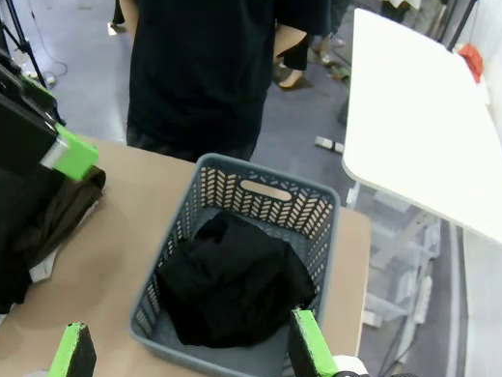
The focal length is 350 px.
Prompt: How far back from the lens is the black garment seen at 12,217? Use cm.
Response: 46.9 centimetres

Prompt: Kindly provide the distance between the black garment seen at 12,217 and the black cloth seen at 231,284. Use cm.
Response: 33.4 centimetres

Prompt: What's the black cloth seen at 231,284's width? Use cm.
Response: 19.7 centimetres

